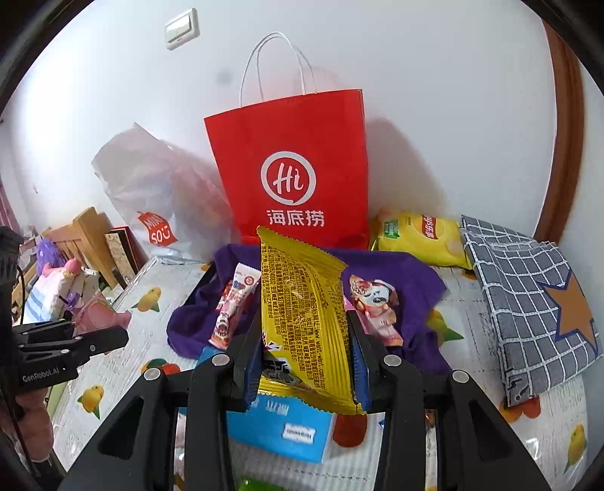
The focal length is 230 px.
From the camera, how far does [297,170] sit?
309 millimetres

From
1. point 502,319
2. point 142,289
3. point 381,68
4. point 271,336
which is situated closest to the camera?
point 271,336

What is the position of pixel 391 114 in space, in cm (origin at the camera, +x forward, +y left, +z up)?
(33.3, -14.8, 25.0)

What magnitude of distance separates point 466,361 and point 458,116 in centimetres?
39.9

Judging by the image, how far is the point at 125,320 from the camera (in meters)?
0.16

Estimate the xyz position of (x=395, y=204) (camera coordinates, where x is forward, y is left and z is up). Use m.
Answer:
(0.432, -0.177, 0.106)

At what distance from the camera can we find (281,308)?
0.311 ft

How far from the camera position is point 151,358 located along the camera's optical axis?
28.1cm

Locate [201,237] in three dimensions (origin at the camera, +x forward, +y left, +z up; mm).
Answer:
(406, 198, 37)

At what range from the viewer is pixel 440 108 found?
29.9 cm

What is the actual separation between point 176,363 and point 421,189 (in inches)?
20.50

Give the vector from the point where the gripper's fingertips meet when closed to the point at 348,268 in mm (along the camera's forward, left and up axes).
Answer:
(242, -66, 19)

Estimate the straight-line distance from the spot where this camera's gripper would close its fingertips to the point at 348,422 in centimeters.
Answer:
16.4

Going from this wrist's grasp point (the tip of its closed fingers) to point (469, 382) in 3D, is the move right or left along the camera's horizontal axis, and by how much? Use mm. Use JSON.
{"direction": "right", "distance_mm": 55}

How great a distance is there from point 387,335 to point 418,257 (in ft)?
0.55

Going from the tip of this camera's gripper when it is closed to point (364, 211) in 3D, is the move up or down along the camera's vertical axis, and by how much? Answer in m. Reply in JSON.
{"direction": "up", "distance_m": 0.102}

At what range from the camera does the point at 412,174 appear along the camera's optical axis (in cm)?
39.0

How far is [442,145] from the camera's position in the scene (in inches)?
13.37

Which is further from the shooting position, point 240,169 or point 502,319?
point 240,169

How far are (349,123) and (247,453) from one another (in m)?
0.40

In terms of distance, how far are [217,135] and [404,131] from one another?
1.033 ft

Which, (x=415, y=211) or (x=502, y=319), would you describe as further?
(x=415, y=211)

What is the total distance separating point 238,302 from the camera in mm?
299

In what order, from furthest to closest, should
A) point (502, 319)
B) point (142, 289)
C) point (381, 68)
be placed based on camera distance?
point (142, 289), point (381, 68), point (502, 319)

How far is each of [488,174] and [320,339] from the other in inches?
18.93

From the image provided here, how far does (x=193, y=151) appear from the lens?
447mm

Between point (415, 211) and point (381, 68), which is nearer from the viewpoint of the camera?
point (381, 68)
